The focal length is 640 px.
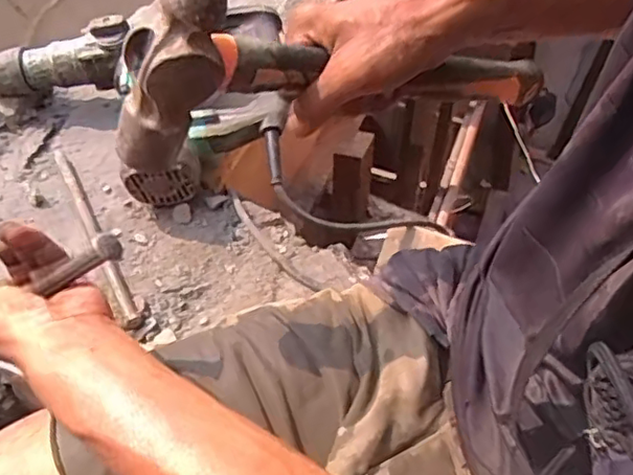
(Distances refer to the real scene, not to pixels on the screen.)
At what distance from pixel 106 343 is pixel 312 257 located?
1.079 ft

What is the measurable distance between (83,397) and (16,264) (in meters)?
0.163

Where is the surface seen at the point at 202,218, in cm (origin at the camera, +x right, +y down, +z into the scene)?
(-12.5, -2.1, 69.8)

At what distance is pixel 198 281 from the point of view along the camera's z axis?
65.6 cm

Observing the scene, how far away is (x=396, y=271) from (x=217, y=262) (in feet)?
0.825

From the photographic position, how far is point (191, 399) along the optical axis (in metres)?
0.347

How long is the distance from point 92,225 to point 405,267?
0.379m

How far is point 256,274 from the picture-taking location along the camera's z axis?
2.168ft

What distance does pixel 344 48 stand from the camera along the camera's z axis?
0.387 meters

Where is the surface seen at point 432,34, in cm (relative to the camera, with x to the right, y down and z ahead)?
(7.1, -12.5, 39.1)

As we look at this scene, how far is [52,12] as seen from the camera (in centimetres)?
112.1

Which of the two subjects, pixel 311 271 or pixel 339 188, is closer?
pixel 311 271

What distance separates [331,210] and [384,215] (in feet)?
0.336

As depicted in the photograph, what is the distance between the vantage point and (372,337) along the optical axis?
456mm

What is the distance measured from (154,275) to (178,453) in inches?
14.00

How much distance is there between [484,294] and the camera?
0.387 m

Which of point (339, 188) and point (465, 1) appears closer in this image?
point (465, 1)

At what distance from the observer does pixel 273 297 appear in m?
0.645

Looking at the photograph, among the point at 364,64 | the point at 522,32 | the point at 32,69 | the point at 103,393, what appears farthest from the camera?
the point at 32,69

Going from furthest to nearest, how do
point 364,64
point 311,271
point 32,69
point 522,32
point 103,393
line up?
1. point 32,69
2. point 311,271
3. point 522,32
4. point 364,64
5. point 103,393

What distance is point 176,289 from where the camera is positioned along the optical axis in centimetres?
64.6

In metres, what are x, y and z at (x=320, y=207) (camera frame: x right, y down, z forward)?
(0.008, -0.055, 1.176)

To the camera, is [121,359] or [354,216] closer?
[121,359]
